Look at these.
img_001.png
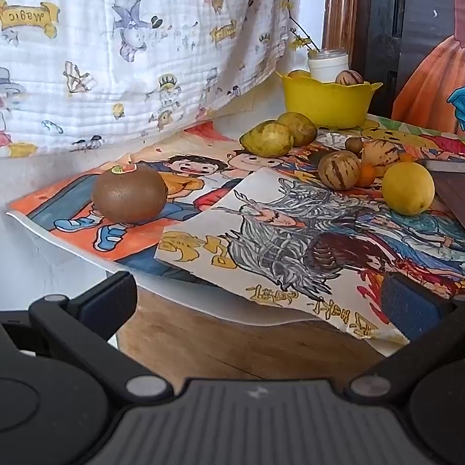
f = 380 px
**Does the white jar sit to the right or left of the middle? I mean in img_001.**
right

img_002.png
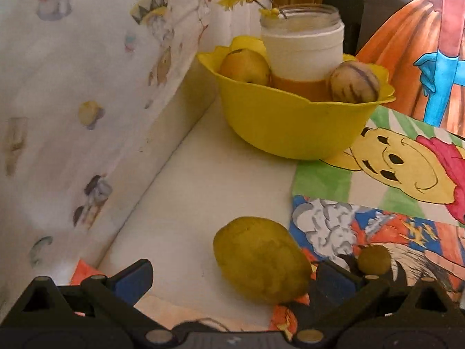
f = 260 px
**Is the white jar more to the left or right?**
right

